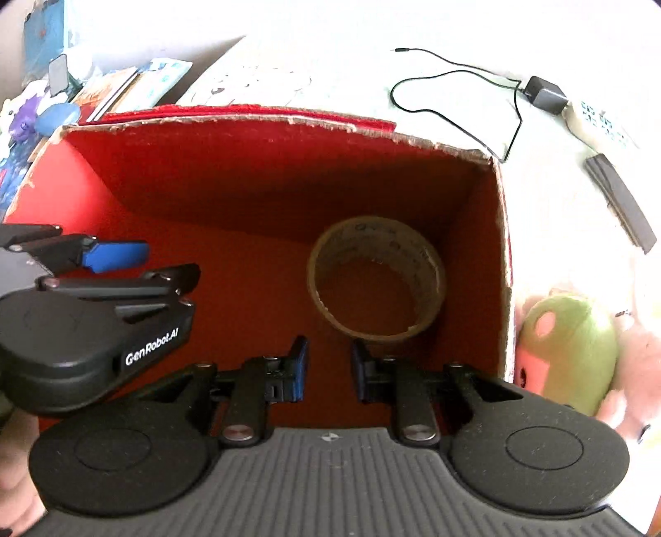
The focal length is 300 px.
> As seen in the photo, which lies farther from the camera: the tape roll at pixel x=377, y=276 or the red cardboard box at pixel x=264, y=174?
tape roll
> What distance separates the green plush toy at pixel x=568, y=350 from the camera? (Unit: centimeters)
12.7
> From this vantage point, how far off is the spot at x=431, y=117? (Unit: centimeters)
32.7
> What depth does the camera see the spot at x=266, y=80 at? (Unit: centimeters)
35.3
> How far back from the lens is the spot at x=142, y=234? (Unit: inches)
10.0
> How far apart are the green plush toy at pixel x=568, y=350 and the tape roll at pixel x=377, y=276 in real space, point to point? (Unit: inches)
5.9
